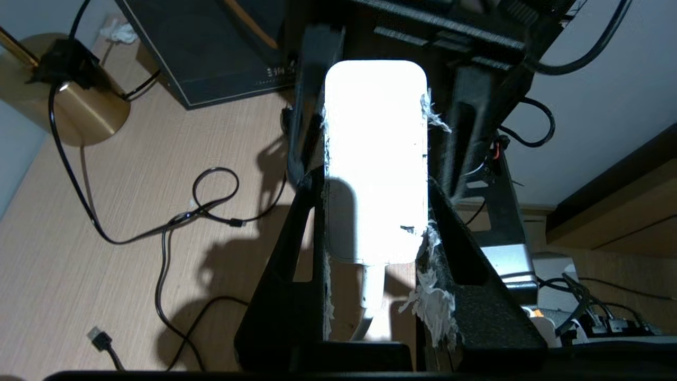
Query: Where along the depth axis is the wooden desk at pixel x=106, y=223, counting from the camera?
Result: About 49 cm.
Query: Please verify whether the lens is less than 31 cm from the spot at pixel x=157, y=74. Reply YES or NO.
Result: NO.
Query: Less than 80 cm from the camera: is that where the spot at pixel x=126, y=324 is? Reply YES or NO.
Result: YES.
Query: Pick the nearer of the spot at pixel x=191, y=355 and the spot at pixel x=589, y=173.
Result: The spot at pixel x=191, y=355.
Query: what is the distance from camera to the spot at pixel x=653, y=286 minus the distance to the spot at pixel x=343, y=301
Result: About 92 cm.
